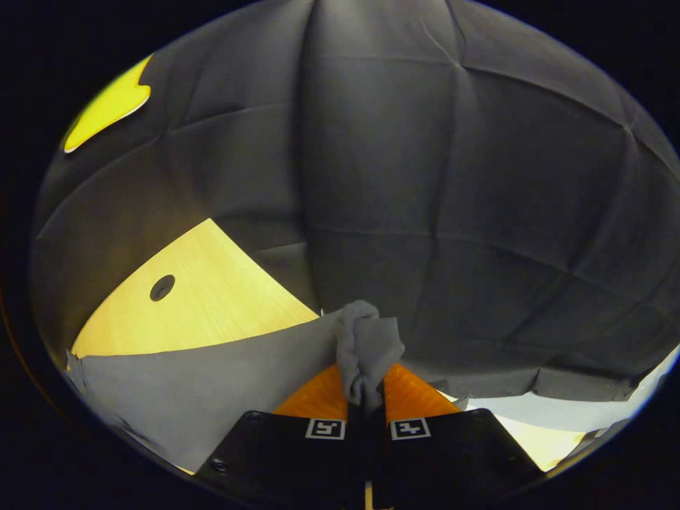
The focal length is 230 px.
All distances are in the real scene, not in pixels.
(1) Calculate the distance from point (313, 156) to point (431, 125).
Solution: about 22.4 cm
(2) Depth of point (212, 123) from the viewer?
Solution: about 29.7 cm
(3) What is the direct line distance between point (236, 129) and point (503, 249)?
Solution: about 57.4 cm
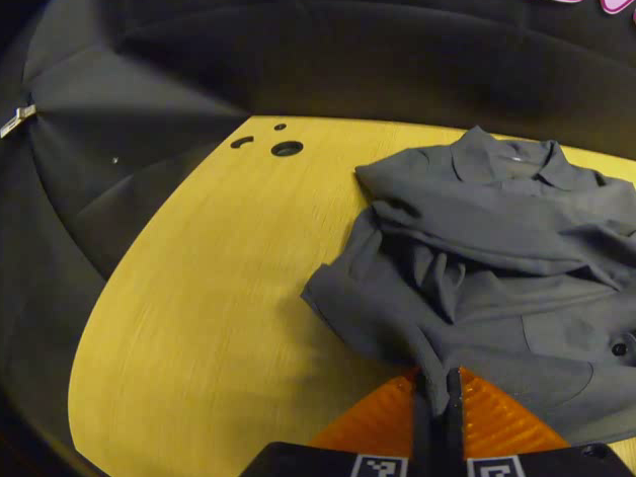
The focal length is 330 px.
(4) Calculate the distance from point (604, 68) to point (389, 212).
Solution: about 44.5 cm
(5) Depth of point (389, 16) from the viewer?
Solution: about 35.4 cm
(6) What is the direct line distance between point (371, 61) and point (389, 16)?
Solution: about 9.5 cm
